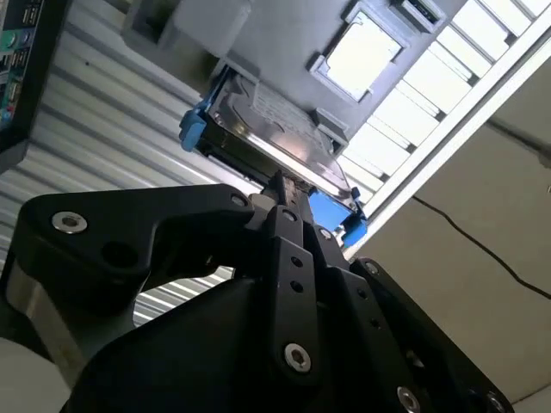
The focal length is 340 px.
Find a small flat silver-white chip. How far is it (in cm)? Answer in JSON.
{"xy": [362, 55], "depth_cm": 27.6}
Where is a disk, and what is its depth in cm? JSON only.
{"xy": [275, 120], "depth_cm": 21.7}
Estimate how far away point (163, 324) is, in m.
0.068
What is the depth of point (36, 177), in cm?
35.4
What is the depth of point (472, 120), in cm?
32.6
